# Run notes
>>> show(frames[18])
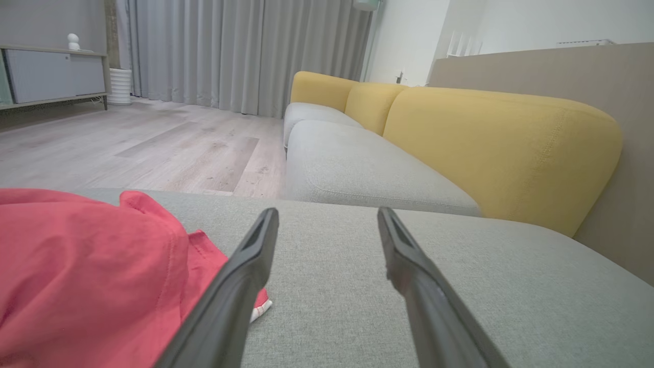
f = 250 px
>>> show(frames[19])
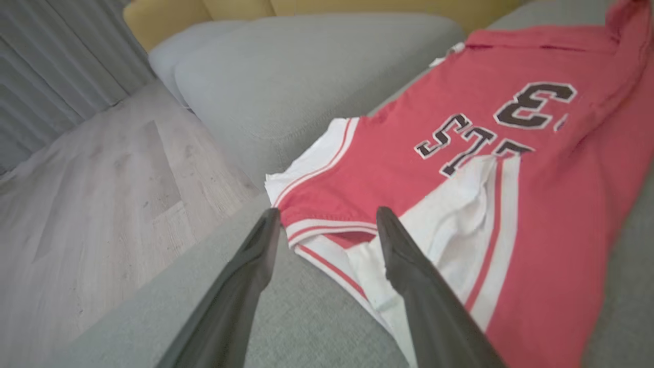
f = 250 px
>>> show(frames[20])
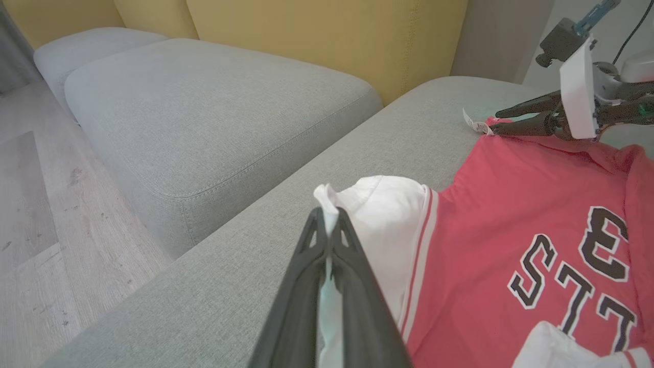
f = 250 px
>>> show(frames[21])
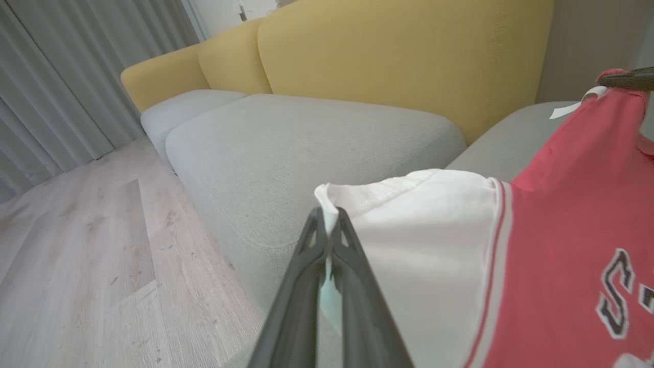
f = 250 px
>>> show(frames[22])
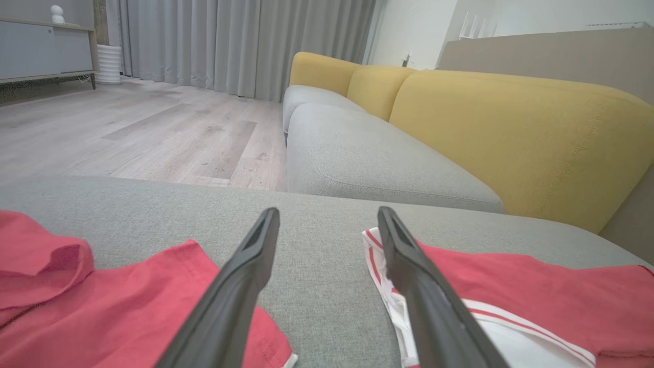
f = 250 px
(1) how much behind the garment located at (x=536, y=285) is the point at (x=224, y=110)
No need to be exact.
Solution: About 7 feet.
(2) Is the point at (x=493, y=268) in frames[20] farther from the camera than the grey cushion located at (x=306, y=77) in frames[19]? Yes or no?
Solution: No.
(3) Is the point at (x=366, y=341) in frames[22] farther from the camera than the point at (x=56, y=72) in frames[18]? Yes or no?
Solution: No.
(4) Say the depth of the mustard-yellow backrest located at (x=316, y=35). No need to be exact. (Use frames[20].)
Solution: About 2 feet.
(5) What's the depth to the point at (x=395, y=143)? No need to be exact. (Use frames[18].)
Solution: About 5 feet.
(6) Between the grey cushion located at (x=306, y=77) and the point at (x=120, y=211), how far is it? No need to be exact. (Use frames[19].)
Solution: About 4 feet.
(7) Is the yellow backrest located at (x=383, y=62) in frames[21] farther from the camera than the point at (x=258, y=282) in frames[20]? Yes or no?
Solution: Yes.
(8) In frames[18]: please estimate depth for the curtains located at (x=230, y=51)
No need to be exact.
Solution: About 10 feet.
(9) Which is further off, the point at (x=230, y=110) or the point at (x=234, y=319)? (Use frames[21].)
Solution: The point at (x=230, y=110).
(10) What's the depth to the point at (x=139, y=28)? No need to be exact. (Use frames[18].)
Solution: About 9 feet.
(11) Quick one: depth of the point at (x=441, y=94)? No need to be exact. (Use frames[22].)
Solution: About 4 feet.
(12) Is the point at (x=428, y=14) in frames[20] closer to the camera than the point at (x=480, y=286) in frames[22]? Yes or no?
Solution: No.
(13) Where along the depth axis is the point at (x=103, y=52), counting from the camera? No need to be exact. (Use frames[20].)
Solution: About 3 feet.
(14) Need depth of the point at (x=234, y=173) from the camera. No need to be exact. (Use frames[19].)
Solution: About 3 feet.
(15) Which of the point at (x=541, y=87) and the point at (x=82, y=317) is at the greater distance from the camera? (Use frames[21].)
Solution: The point at (x=82, y=317).
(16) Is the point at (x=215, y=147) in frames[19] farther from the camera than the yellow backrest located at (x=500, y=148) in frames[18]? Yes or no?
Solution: Yes.
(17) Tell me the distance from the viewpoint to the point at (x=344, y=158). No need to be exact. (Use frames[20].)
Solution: About 1 foot.
